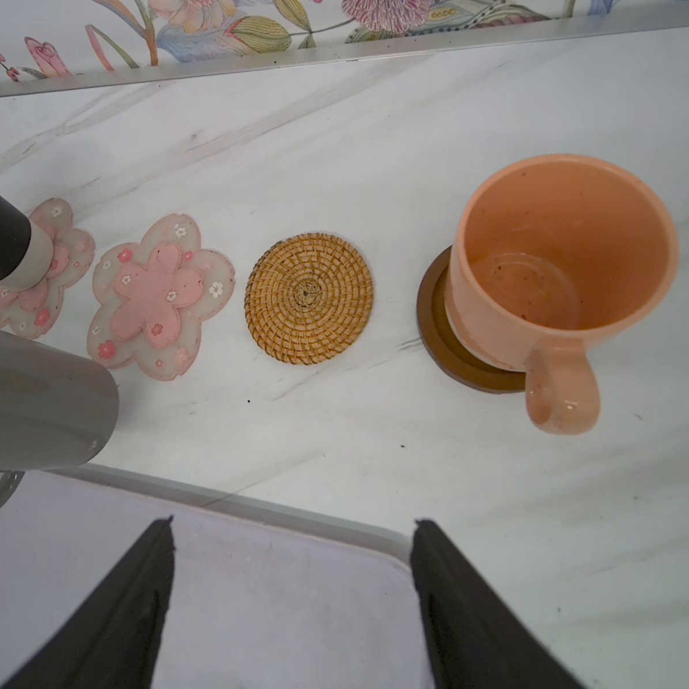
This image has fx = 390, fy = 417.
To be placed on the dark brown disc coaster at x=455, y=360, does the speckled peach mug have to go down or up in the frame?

Down.

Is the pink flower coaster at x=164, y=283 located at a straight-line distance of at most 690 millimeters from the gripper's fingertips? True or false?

True.

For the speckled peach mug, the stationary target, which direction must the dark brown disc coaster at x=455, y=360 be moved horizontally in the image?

Right.

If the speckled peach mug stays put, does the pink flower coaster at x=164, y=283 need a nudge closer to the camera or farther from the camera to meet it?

Closer.

